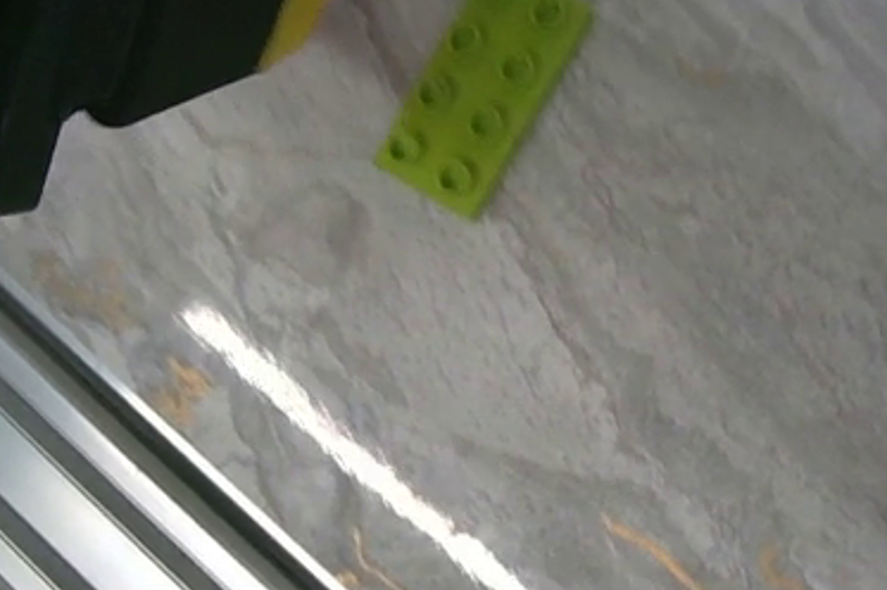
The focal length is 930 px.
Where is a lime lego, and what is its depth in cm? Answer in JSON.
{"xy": [488, 84], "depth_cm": 24.1}
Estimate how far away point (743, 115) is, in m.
0.237
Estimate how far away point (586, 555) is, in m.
0.246
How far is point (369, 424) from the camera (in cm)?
25.9
